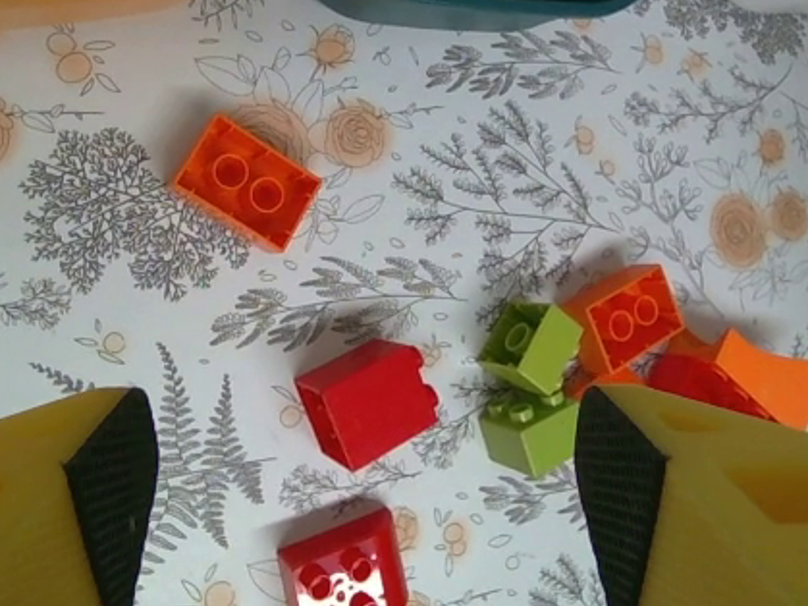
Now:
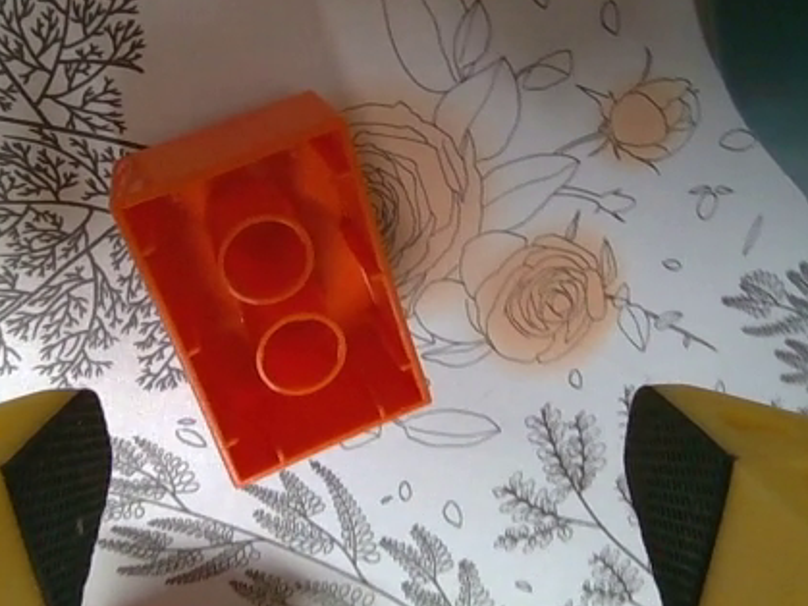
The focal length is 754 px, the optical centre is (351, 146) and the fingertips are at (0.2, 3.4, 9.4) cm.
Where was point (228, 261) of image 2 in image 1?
[218, 177]
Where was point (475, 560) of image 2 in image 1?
[425, 257]
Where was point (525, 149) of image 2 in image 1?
[298, 89]
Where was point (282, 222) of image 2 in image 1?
[228, 159]
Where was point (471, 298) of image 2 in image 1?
[325, 154]
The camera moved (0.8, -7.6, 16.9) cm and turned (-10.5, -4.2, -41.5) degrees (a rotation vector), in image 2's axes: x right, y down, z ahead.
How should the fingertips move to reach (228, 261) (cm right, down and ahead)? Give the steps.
Match in image 1: (218, 177)
Lens distortion: small
With the camera's turn undone = (218, 177) rotated by (10.5, 4.2, 41.5) degrees = (329, -28)
Shift in y = -28 − 261 = -289 px
Pixels from centre = -28 − 146 = -174 px
Depth = (focal length × move down − pixels from centre × move ahead) / shift = (754 × (-7.6) − (-174) × 16.9) / (-289) = (-5730.4 − (-2940.6)) / (-289) = -2789.8 / (-289) = 9.7 cm
Right of the camera = (x − centre x) × depth / focal length = (228 − 351) × 9.7 / 754 = -1.6 cm
Down from the camera = (y − centre y) × depth / focal length = (261 − 146) × 9.7 / 754 = 1.5 cm
From the fingertips = (right, down, depth) − fingertips = (-1.6, 1.5, 9.7) − (0.2, 3.4, 9.4) = (-1.8, -1.9, 0.3) cm
Between the fingers? maybe
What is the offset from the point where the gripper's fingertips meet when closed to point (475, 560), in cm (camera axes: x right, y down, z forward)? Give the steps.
Match in image 1: (425, 257)
Lens distortion: small
With the camera's turn undone = (425, 257) rotated by (10.5, 4.2, 41.5) degrees = (431, 170)
Shift in y = 170 − 560 = -390 px
Pixels from centre = 170 − 146 = 24 px
Depth = (focal length × move down − pixels from centre × move ahead) / shift = (754 × (-7.6) − 24 × 16.9) / (-390) = (-5730.4 − 405.6) / (-390) = -6136 / (-390) = 15.7 cm
Right of the camera = (x − centre x) × depth / focal length = (475 − 351) × 15.7 / 754 = 2.6 cm
Down from the camera = (y − centre y) × depth / focal length = (560 − 146) × 15.7 / 754 = 8.6 cm
From the fingertips = (right, down, depth) − fingertips = (2.6, 8.6, 15.7) − (0.2, 3.4, 9.4) = (2.4, 5.2, 6.3) cm
Between the fingers? no
